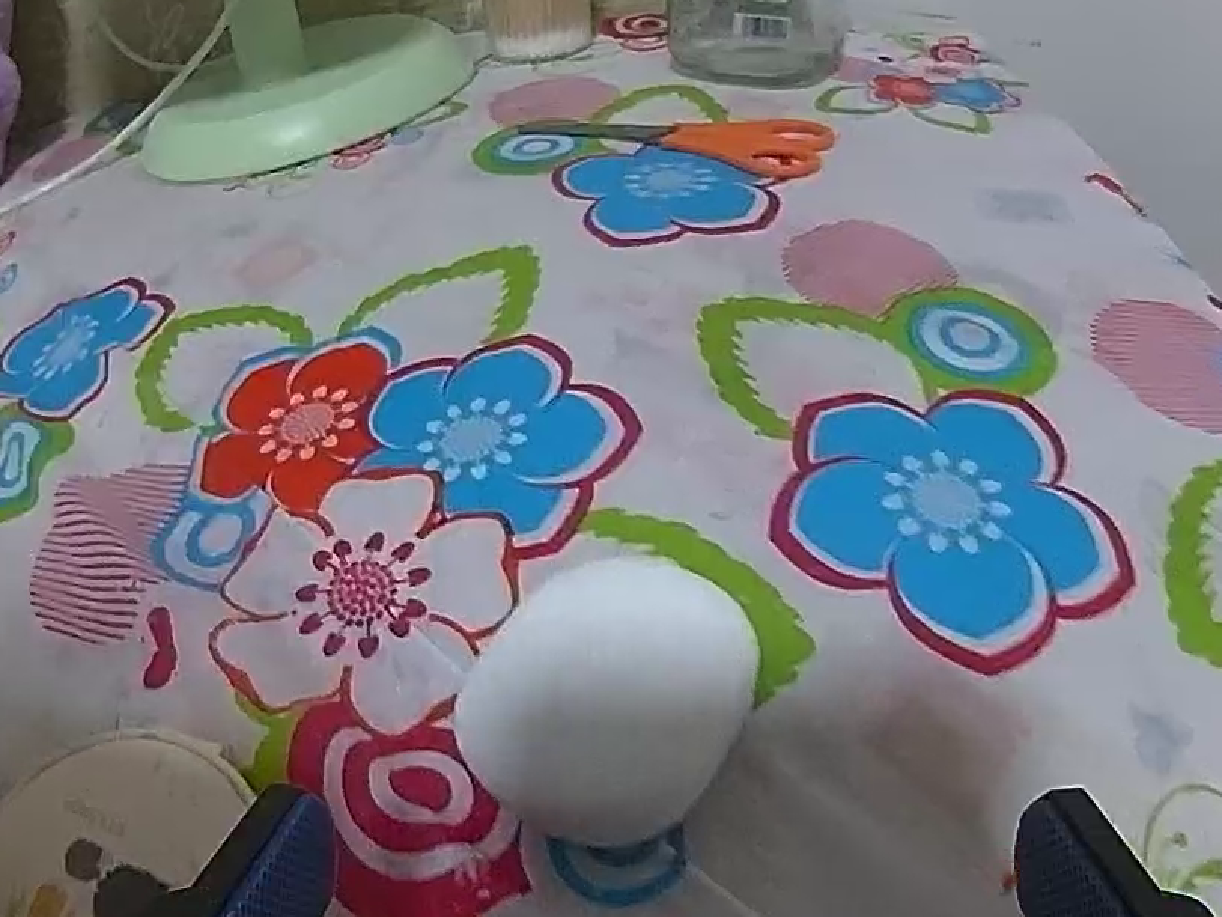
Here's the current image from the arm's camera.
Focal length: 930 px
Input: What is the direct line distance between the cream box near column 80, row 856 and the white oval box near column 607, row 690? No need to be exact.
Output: Estimated: 11 centimeters.
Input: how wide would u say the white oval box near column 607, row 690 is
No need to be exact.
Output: Best guess: 5 centimeters.
